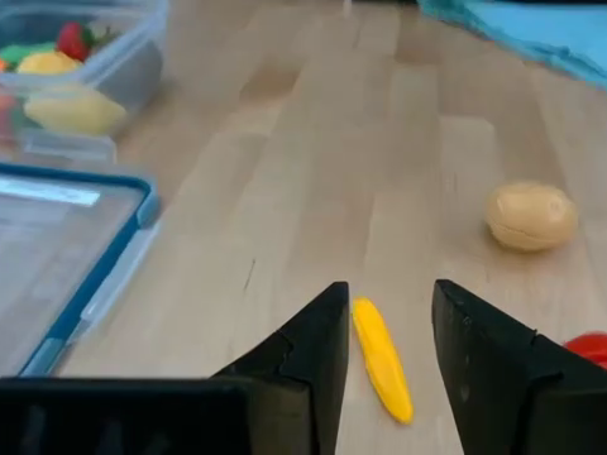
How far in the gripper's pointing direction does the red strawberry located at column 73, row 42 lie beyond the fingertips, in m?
0.285 meters

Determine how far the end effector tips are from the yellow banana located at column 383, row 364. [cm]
10.4 centimeters

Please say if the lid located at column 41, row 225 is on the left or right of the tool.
left

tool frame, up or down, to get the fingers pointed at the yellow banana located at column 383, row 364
down

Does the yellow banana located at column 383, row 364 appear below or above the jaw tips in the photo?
below

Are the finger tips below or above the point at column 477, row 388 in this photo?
above

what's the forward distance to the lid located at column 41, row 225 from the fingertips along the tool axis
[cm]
15.1 centimeters

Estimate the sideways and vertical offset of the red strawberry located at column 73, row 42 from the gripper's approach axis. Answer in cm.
24.6 centimeters left, 9.0 centimeters up

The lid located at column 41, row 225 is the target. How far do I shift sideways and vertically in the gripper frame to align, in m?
0.209 meters left, 0.031 meters down

